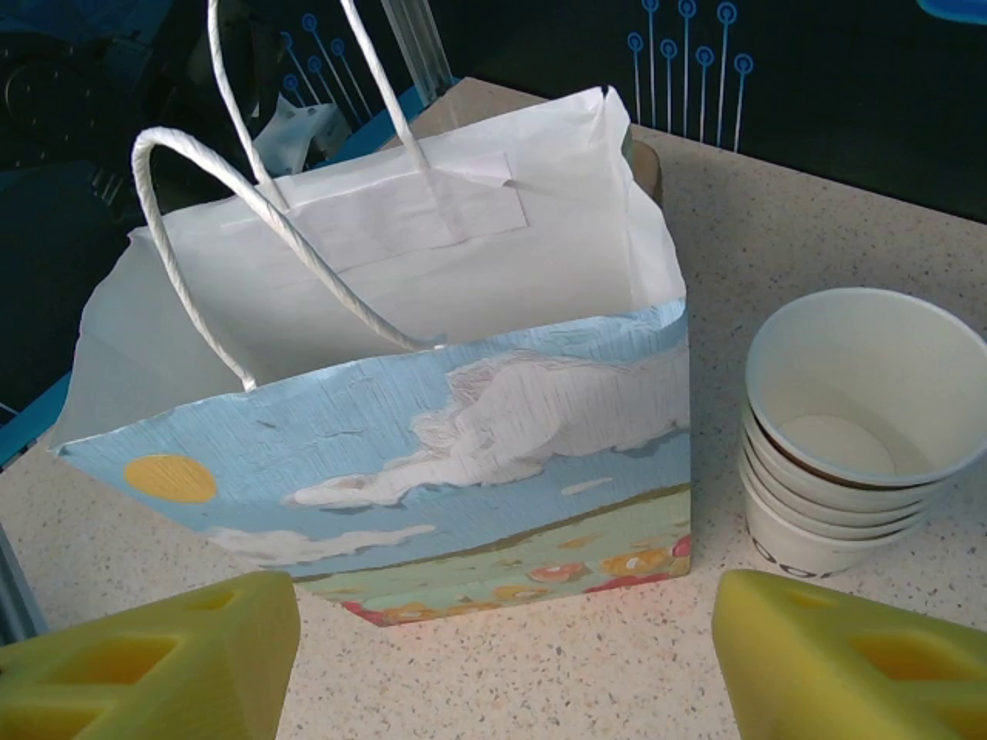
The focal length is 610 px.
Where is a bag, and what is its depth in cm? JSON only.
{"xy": [488, 458], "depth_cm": 21.2}
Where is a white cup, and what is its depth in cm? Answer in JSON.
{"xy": [869, 378], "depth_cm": 27.8}
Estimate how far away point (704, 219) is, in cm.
53.4
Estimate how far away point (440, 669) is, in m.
0.383
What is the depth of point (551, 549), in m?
0.303
